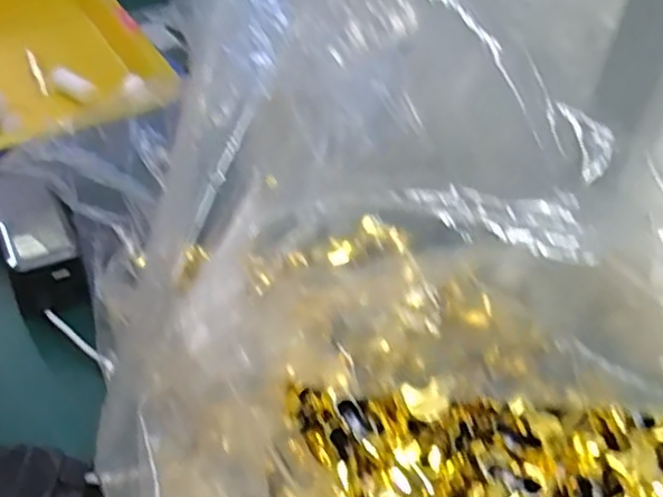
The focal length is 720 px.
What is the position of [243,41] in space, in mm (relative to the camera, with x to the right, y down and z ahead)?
(-44, -100, 354)

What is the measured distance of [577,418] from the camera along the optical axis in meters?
0.435

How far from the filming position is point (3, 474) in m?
0.363

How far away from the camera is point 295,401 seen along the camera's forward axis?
15.77 inches

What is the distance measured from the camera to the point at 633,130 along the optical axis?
407 millimetres

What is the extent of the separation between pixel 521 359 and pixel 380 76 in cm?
21.9

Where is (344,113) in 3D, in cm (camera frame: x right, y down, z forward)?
(0.7, -9.4, 51.9)

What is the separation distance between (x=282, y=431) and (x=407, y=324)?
0.107m

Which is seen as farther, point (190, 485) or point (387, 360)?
point (387, 360)

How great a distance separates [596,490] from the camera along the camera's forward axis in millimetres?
421

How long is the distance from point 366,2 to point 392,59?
45 mm

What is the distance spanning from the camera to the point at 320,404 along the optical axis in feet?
1.319

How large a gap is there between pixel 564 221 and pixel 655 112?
0.125m

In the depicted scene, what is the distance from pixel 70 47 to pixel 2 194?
27.3 centimetres

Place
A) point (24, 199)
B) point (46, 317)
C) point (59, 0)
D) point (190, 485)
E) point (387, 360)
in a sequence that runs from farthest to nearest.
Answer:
point (59, 0), point (24, 199), point (46, 317), point (387, 360), point (190, 485)

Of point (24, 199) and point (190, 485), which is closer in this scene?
point (190, 485)

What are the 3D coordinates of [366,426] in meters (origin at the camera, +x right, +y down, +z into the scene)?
(0.018, 0.096, 0.395)

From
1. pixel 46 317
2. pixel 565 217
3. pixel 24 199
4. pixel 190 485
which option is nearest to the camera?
pixel 565 217

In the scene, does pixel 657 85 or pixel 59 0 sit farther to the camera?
pixel 59 0

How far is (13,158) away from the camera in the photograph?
1.700ft

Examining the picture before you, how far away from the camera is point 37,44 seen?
29.17 inches

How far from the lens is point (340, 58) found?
21.12 inches

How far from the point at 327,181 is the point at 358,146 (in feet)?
0.106
